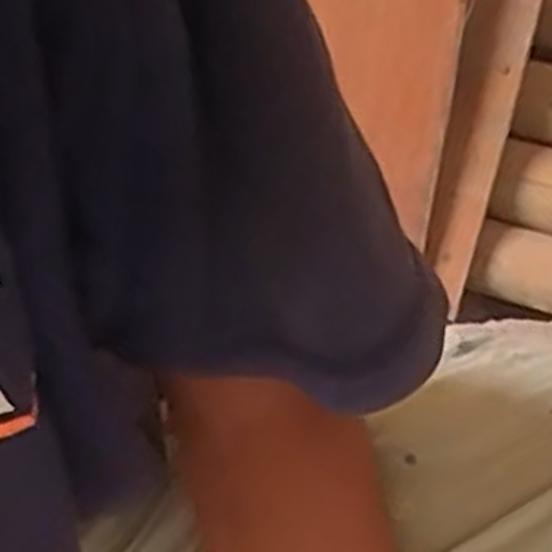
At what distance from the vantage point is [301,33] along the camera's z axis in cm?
26.4

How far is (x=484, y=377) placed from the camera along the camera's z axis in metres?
0.430

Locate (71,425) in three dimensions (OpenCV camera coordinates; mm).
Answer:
(-57, 43, 290)

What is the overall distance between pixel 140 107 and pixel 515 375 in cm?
24.6

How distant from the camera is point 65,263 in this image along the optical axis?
0.244 metres

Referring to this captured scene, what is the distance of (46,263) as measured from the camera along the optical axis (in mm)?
241

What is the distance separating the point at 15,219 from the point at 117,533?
23.8cm

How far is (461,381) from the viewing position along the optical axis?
431 mm

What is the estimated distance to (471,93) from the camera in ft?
2.934

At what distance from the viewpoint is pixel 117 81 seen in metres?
0.225

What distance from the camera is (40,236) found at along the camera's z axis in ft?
0.774

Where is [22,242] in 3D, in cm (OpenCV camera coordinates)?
(-5.5, -0.6, 23.5)

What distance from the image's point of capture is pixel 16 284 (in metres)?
0.240

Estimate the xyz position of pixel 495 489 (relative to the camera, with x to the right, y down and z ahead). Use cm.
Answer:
(8.9, 8.6, 39.3)
